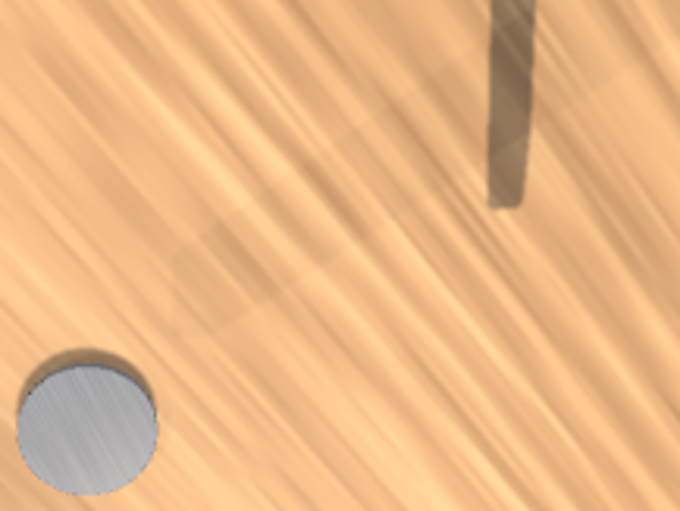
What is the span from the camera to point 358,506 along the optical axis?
0.495ft

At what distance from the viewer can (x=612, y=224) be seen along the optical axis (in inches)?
5.84

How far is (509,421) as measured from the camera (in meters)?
0.153

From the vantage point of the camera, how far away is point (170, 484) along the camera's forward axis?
0.143 m

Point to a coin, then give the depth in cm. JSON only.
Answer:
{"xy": [86, 427], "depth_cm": 13.5}

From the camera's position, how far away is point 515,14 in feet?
0.449

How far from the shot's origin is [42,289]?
5.15 inches

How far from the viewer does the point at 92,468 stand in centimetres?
13.7
